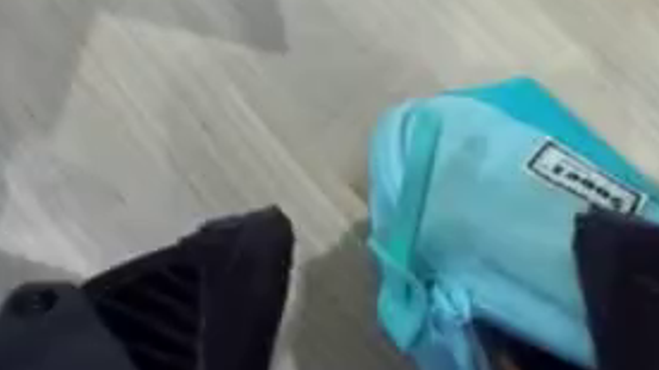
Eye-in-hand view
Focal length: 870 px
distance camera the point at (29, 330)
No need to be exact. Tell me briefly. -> 0.15 m from the camera.
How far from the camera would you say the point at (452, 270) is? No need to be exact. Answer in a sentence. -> Its depth is about 0.20 m.
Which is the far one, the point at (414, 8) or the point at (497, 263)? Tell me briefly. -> The point at (414, 8), by depth.
